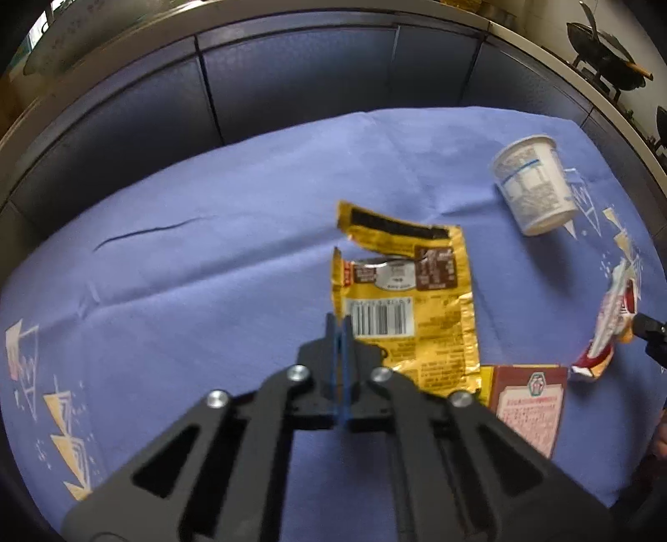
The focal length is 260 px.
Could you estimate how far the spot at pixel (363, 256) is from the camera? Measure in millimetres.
143
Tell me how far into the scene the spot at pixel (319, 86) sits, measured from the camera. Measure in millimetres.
384
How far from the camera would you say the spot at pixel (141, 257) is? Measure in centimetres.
14
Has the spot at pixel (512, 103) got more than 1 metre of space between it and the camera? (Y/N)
N.
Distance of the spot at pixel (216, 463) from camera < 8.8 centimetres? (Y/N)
Y.
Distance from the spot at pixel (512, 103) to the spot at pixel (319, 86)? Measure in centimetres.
58
